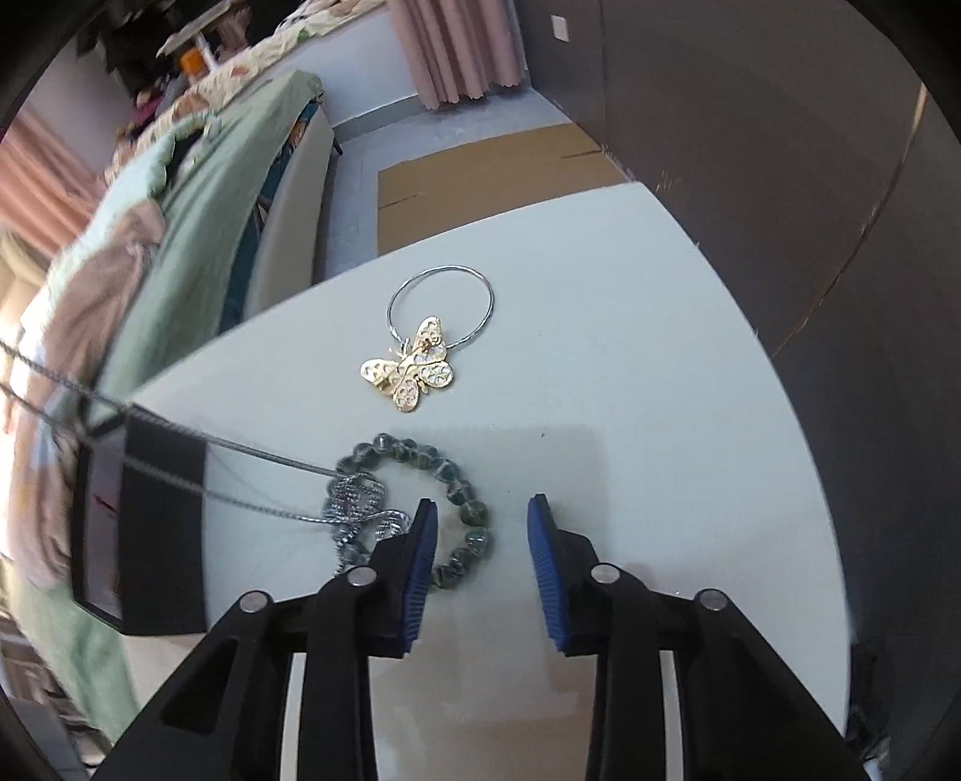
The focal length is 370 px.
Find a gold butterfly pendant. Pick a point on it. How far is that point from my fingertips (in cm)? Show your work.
Where the fingertips would meet: at (484, 513), depth ≈ 12.9 cm
Gold butterfly pendant: at (421, 367), depth ≈ 15.6 cm
Ahead = object depth - fingertip depth = 15.6 - 12.9 = 2.7 cm
Right of the fingertips ≈ -2.6 cm
Down from the fingertips ≈ -5.5 cm
Total distance = √(ahead² + right² + down²) = √(2.7² + (-2.6)² + (-5.5)²) = 6.7 cm
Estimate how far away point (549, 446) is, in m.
0.136
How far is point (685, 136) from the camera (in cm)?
48.4
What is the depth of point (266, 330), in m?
0.195
